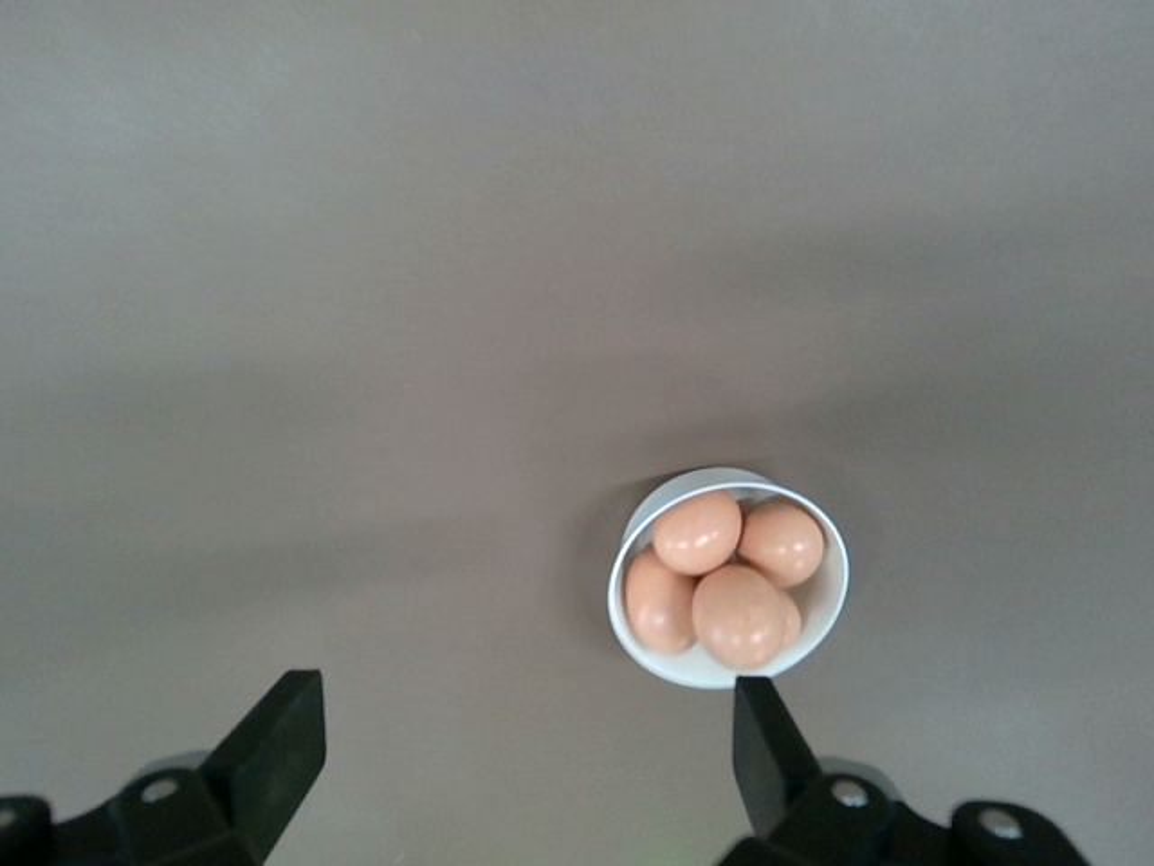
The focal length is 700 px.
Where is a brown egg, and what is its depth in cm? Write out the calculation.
Pixel: (698, 531)
Endpoints: (658, 555), (740, 514)
Apparent size = √((740 - 658)² + (555 - 514)²) = 92 px
Real size ≈ 4.5 cm
Distance from the camera = focal length × real size / apparent size = 700 × 4.5 / 92 = 34.2 cm
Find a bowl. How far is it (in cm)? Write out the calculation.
Pixel: (819, 596)
Endpoints: (621, 547), (835, 618)
Apparent size = √((835 - 621)² + (618 - 547)²) = 225 px
Real size ≈ 11.4 cm
Distance from the camera = focal length × real size / apparent size = 700 × 11.4 / 225 = 35.5 cm
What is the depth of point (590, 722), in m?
0.425
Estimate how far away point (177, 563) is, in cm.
37.2
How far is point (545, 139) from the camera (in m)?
0.307
